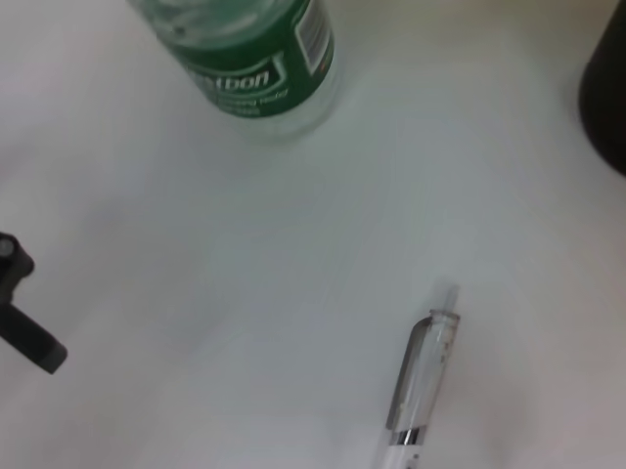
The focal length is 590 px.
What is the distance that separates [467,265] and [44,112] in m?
0.210

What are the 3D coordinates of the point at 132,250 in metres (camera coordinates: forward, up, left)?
(0.261, -0.006, 0.082)

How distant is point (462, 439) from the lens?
219 millimetres

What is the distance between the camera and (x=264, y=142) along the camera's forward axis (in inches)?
10.36

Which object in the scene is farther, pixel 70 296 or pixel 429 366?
pixel 70 296

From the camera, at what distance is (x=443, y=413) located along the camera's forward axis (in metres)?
0.222

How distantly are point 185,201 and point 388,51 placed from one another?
0.368 feet

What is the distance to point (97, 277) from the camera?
261 mm

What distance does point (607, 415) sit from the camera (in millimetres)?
214

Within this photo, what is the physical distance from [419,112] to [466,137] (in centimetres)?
2.3

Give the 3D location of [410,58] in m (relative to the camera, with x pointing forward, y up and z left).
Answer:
(0.261, 0.078, -0.040)

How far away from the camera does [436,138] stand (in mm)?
249

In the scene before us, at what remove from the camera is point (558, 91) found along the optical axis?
0.245 metres

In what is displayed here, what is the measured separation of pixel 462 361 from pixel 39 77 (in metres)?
0.240

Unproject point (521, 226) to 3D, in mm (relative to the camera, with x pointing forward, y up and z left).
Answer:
(235, 4, -80)

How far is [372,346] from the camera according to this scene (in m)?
0.233

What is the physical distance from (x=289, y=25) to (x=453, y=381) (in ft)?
0.462

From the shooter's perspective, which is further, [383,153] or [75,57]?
[75,57]

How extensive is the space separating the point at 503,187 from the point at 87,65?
20.4 centimetres

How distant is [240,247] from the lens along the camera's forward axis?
0.830 ft

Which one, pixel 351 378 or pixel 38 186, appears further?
pixel 38 186
